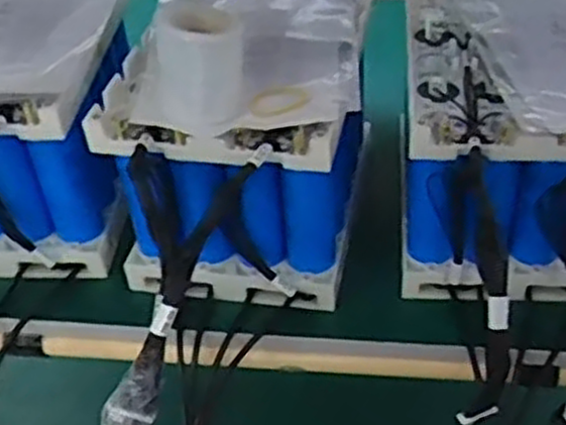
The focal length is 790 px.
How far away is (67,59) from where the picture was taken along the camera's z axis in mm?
621

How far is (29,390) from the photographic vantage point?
1.181 meters

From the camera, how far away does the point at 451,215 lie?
0.569m

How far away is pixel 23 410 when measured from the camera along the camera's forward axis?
116.9 cm

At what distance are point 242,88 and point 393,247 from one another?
19.4 cm

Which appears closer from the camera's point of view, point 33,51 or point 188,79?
point 188,79

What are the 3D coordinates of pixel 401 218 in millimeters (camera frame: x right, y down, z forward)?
(102, 5, 678)

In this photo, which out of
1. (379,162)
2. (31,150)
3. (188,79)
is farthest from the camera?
(379,162)

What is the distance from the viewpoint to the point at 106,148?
0.575 meters

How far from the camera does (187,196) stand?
1.965 ft

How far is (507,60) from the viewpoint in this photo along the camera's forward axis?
603 millimetres

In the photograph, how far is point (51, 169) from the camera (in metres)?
0.635

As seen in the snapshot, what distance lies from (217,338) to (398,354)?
145mm

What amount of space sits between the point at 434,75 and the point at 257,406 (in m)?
0.540

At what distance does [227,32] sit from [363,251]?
239 millimetres

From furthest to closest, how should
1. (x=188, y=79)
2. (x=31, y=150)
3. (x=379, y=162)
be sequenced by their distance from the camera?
1. (x=379, y=162)
2. (x=31, y=150)
3. (x=188, y=79)

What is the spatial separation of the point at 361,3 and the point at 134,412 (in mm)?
384

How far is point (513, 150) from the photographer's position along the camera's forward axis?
1.780 ft

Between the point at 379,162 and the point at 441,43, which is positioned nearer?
the point at 441,43

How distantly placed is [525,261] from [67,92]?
0.372 m

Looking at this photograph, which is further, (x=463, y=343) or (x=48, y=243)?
(x=48, y=243)

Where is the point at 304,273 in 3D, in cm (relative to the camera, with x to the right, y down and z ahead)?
(1.7, 4.9, 63.7)

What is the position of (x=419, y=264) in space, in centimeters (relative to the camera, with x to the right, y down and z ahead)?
(11.0, 4.2, 62.9)
